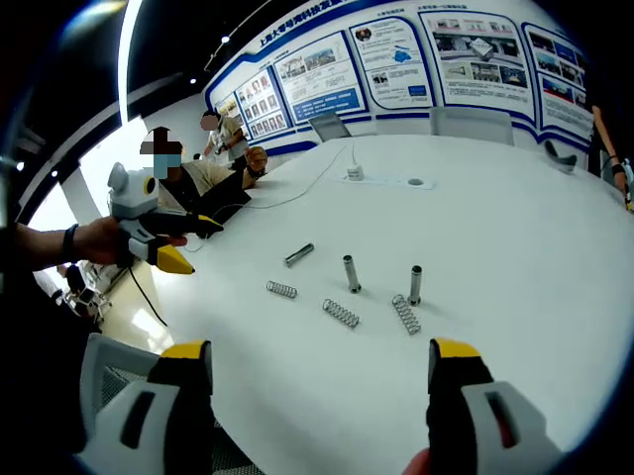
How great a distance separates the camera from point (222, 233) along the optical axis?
0.551 meters

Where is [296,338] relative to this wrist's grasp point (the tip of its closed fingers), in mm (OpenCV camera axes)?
(-34, 53, 112)

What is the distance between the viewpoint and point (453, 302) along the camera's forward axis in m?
0.208

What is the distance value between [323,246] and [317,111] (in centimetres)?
256.3

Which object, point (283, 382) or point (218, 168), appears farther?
point (218, 168)

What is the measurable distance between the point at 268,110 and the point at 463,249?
337.1 cm

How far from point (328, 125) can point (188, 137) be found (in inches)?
138.41

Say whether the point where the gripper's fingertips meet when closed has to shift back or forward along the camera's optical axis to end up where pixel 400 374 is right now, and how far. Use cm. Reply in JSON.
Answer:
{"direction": "forward", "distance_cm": 4.2}

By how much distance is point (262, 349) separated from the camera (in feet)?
0.769

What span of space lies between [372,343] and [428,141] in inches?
33.85

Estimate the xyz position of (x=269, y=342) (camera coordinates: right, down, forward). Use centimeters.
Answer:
(-6.5, 12.5, 24.1)

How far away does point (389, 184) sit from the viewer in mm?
483

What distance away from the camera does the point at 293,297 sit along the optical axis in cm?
29.1

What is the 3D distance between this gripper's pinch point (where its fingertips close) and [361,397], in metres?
0.100

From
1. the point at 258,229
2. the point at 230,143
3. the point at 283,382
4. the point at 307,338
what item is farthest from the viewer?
the point at 230,143

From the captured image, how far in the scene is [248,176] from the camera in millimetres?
781

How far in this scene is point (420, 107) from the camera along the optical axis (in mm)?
1533

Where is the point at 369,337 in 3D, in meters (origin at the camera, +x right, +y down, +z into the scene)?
(0.054, 0.103, 0.212)

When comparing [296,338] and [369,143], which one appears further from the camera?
[369,143]

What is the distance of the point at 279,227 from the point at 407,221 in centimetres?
27.7

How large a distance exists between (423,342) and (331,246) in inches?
8.69

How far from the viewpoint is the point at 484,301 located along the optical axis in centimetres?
18.9

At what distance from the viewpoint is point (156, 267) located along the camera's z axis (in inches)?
21.08

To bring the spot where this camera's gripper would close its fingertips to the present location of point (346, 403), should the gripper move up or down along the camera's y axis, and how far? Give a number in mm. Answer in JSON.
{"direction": "down", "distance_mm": 93}

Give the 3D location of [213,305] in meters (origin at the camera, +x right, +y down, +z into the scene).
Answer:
(-0.191, 0.106, 0.325)

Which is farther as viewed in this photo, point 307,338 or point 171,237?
point 171,237

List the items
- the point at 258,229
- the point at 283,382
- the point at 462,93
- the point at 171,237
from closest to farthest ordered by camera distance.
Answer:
1. the point at 283,382
2. the point at 171,237
3. the point at 258,229
4. the point at 462,93
